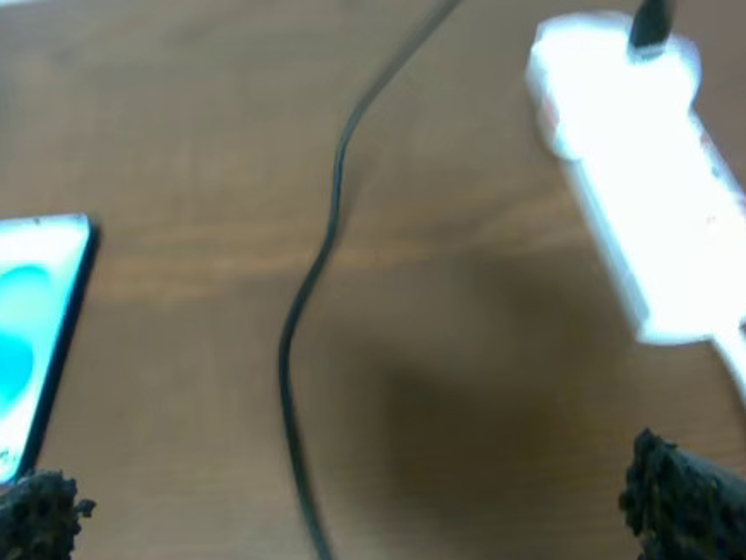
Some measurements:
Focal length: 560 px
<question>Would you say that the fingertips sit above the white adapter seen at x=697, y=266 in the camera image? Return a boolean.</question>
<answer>false</answer>
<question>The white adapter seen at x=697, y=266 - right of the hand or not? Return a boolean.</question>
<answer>true</answer>
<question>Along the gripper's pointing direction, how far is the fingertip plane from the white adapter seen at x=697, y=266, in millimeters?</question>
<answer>171 mm</answer>
